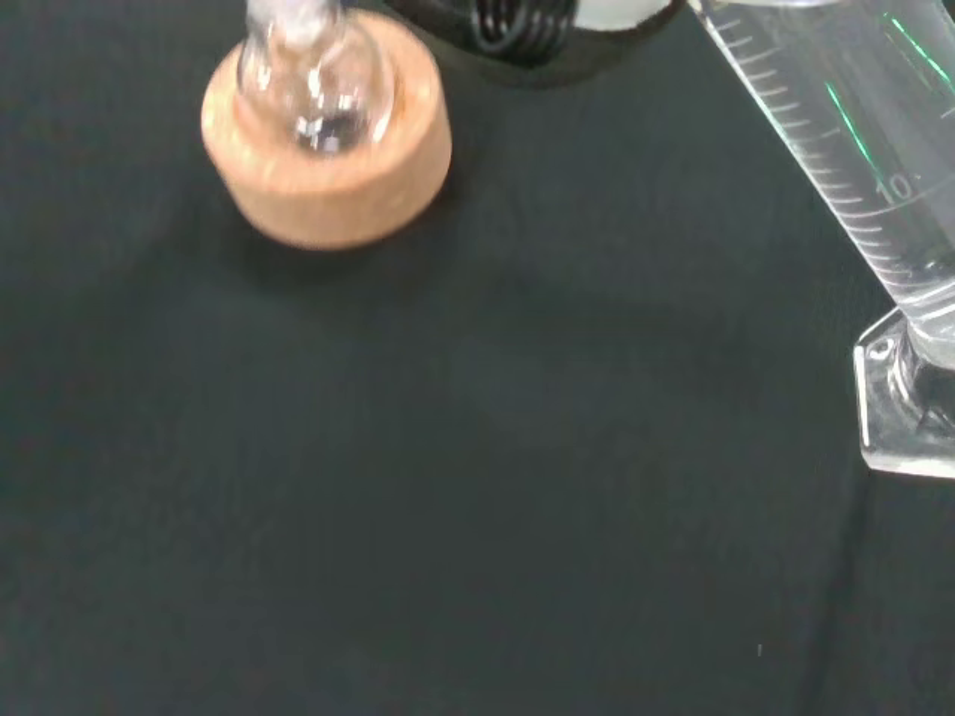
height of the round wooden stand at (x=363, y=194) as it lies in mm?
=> As it sits, the round wooden stand at (x=363, y=194) is 34 mm tall.
